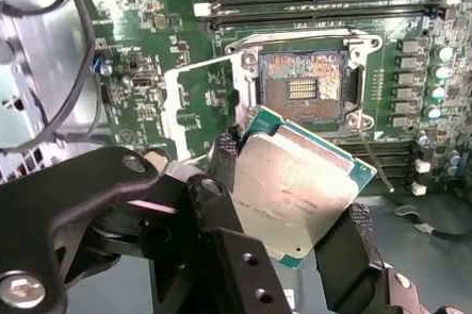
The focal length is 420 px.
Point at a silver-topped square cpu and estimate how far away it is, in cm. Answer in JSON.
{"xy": [291, 192], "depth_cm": 14.5}
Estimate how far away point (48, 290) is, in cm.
6.4
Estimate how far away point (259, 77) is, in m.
0.285
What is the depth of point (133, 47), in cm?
28.0
